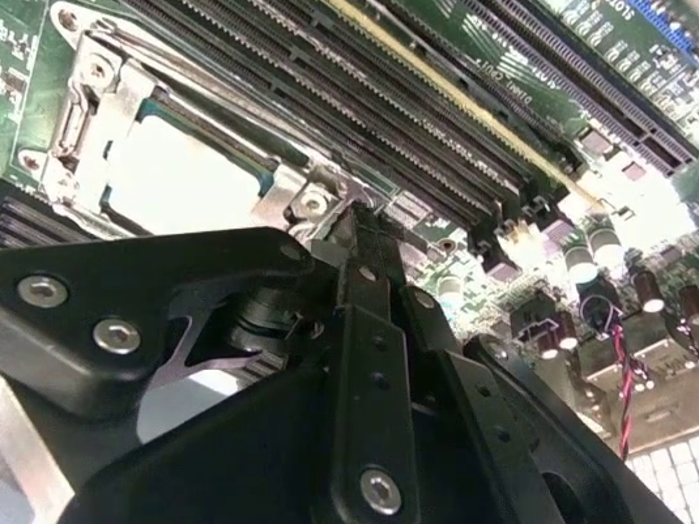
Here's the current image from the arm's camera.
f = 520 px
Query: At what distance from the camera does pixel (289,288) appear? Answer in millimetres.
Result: Estimated at 109 millimetres.
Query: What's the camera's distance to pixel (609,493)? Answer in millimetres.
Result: The camera is 87 millimetres from pixel (609,493).
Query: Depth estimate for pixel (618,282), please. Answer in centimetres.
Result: 17.0 centimetres, roughly.
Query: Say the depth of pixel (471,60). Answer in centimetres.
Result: Approximately 12.9 centimetres.
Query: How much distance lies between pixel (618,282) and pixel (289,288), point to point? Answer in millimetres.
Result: It's about 117 millimetres.
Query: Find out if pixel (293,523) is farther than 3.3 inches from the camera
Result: No.
